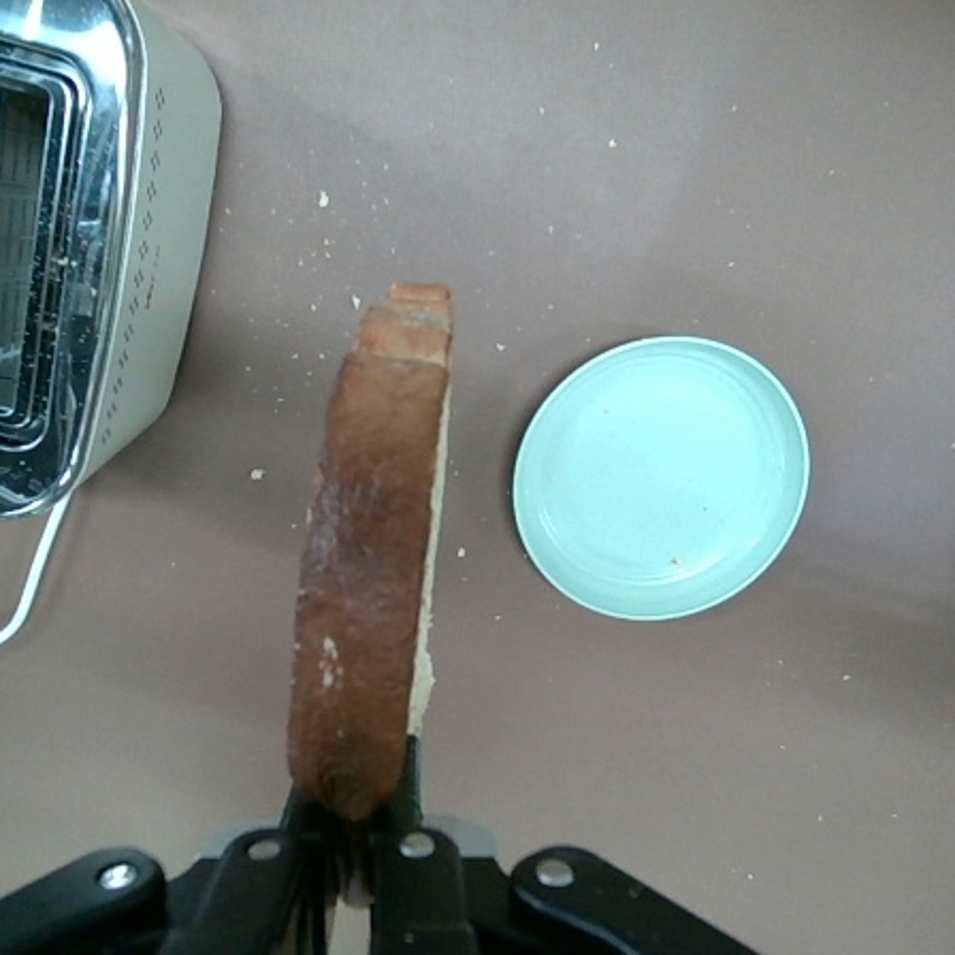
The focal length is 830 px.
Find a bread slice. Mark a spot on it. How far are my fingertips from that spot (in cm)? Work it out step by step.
Where the fingertips would meet: pixel (360, 782), depth ~ 16.4 cm
Bread slice: pixel (359, 668), depth ~ 12.0 cm
Forward = object depth - fingertip depth = 12.0 - 16.4 = -4.4 cm
Right of the fingertips ~ 0.3 cm
Down from the fingertips ~ -3.3 cm
Total distance = sqrt(forward**2 + right**2 + down**2) = sqrt((-4.4)**2 + 0.3**2 + (-3.3)**2) = 5.5 cm
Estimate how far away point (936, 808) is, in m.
0.655
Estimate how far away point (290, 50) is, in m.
0.487
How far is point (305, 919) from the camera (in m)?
0.121
